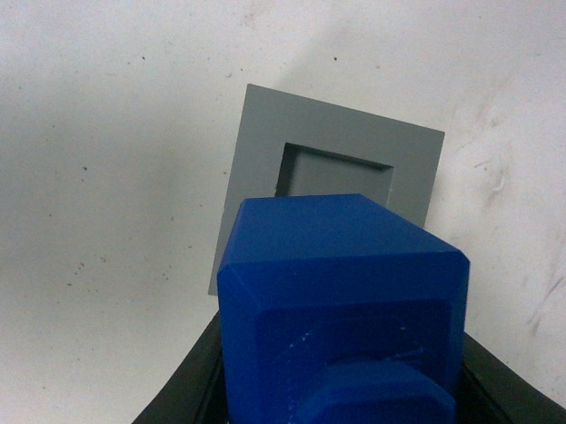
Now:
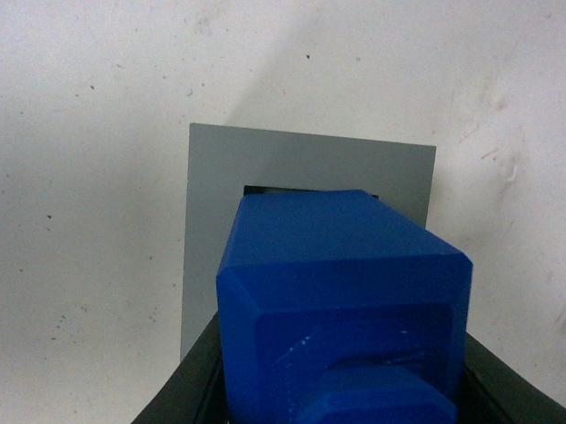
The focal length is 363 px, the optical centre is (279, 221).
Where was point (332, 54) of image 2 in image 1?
[356, 59]
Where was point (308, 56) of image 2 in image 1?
[335, 59]
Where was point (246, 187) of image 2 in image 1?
[287, 144]
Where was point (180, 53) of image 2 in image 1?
[225, 40]
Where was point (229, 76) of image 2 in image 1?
[265, 66]
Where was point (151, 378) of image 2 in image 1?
[156, 333]
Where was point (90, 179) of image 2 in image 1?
[128, 139]
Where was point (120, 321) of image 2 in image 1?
[135, 275]
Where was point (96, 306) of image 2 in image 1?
[115, 258]
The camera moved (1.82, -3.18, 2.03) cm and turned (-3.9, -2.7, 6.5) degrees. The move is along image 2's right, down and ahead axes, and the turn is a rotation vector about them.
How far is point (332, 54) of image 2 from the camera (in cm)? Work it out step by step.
Same point in image 1: (356, 59)
Lens distortion: small
Corrected for the turn = (356, 59) rotated by (3.9, 2.7, -6.5) degrees = (356, 17)
Parallax in y = 17 - 54 = -37 px
Pixels from centre = 17 - 221 = -204 px
Depth = (focal length * move down - pixels from centre * move ahead) / parallax = (363 * (-3.18) - (-204) * 2.03) / (-37) = (-1154.34 - (-414.12)) / (-37) = -740.22 / (-37) = 20.0 cm
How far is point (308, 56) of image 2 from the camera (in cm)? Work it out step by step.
Same point in image 1: (335, 59)
Lens distortion: small
Corrected for the turn = (335, 59) rotated by (3.9, 2.7, -6.5) degrees = (334, 20)
Parallax in y = 20 - 56 = -36 px
Pixels from centre = 20 - 221 = -201 px
Depth = (focal length * move down - pixels from centre * move ahead) / parallax = (363 * (-3.18) - (-201) * 2.03) / (-36) = (-1154.34 - (-408.03)) / (-36) = -746.31 / (-36) = 20.7 cm
